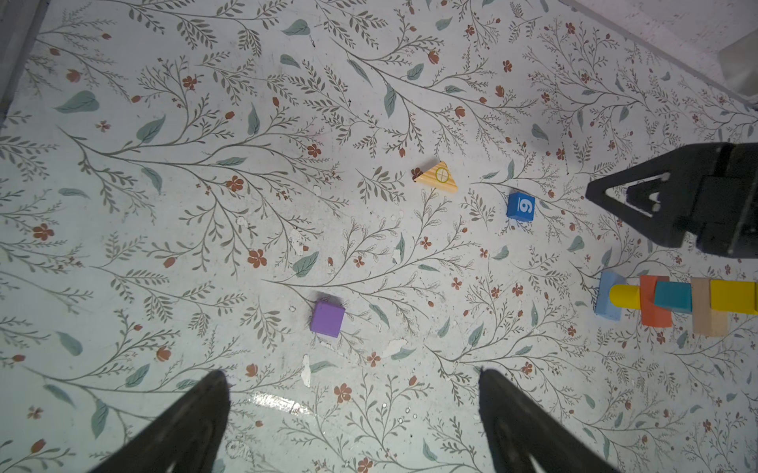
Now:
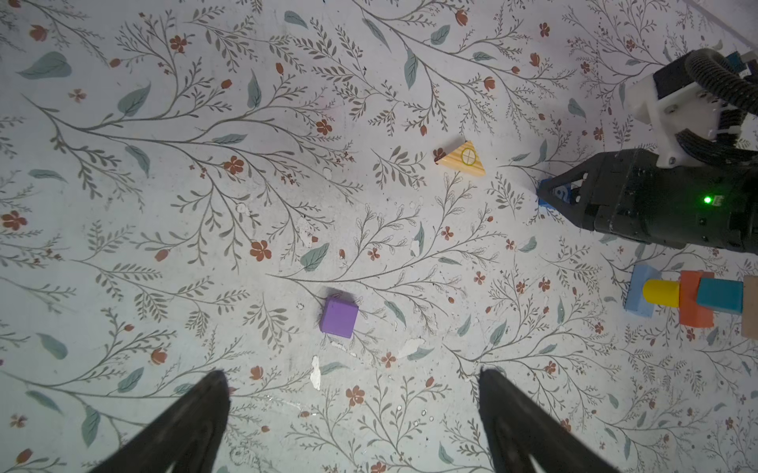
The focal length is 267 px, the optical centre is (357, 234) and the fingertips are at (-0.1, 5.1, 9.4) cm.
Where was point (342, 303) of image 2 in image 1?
[330, 306]
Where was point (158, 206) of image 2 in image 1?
[168, 219]
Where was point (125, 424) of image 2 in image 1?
[130, 417]
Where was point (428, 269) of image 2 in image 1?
[408, 275]
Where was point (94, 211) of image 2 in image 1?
[112, 224]
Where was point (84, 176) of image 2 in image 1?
[105, 193]
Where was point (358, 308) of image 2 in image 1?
[345, 311]
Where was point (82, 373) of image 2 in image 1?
[94, 369]
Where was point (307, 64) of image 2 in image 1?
[300, 98]
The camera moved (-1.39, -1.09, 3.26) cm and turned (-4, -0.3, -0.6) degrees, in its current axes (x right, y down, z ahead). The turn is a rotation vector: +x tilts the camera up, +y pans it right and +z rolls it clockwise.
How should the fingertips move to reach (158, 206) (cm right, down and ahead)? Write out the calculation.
Match in image 1: (168, 219)
Lens distortion: small
Corrected for the turn = (168, 219) rotated by (4, 0.3, 0.6) degrees = (169, 198)
Parallax in x = 169 - 158 = 11 px
Pixels from centre = 169 - 357 = -188 px
Depth = (focal length * move right - pixels from centre * move ahead) / parallax = (267 * (-1.39) - (-188) * 3.26) / 11 = (-371.13 - (-612.88)) / 11 = 241.75 / 11 = 22.0 cm
Right of the camera ~ -16.4 cm
Down from the camera ~ -2.1 cm
From the fingertips = (right, down, depth) - fingertips = (-16.4, -2.1, 22.0) - (-0.1, 5.1, 9.4) = (-16.3, -7.2, 12.6) cm
Between the fingers? no
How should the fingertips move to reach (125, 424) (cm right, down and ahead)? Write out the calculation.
Match in image 1: (130, 417)
Lens distortion: small
Corrected for the turn = (130, 417) rotated by (4, 0.3, 0.6) degrees = (140, 388)
Parallax in y = 388 - 424 = -36 px
Pixels from centre = 388 - 234 = 154 px
Depth = (focal length * move down - pixels from centre * move ahead) / parallax = (267 * (-1.09) - 154 * 3.26) / (-36) = (-291.03 - 502.04) / (-36) = -793.07 / (-36) = 22.0 cm
Right of the camera ~ -19.2 cm
Down from the camera ~ 14.8 cm
From the fingertips = (right, down, depth) - fingertips = (-19.2, 14.8, 22.0) - (-0.1, 5.1, 9.4) = (-19.1, 9.7, 12.6) cm
Between the fingers? no
